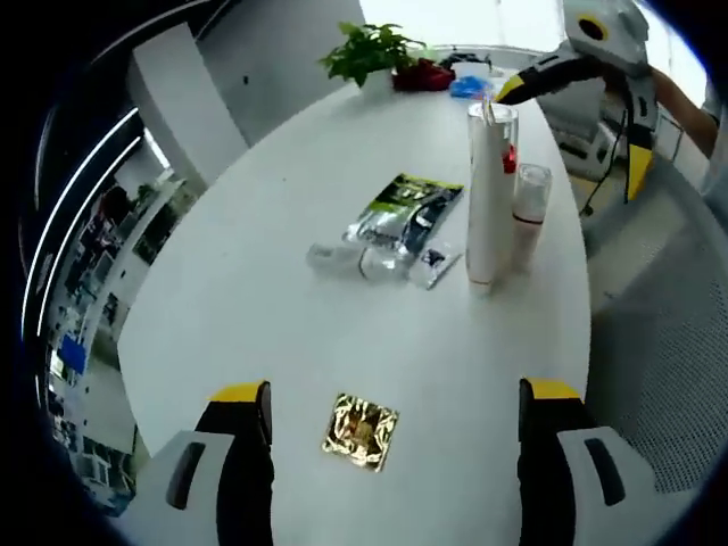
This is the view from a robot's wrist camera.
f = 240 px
**Could you estimate how far the spot at (370,289) is from the camera? Report lengths in inches.**
10.8 inches

**Depth reading at the spot at (567,187)? Report lengths in inches.**
11.3 inches

**Along the viewing direction, how far away is the spot at (338,133)? Report lengths in inches.**
23.6 inches

**Depth reading at the spot at (506,356)? Report lengths in inches.**
7.8 inches

